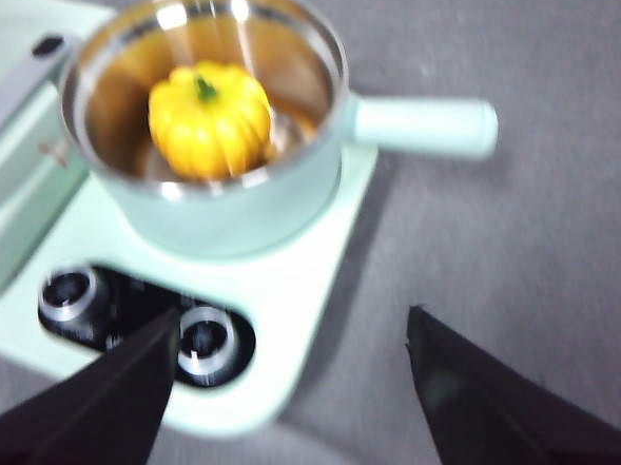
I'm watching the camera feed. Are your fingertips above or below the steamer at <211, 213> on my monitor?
below

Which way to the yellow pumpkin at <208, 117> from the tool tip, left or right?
left

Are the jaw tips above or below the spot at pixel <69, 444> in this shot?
above

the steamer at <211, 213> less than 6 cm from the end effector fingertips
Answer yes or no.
no

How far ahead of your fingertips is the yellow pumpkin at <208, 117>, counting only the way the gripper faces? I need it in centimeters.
18.8

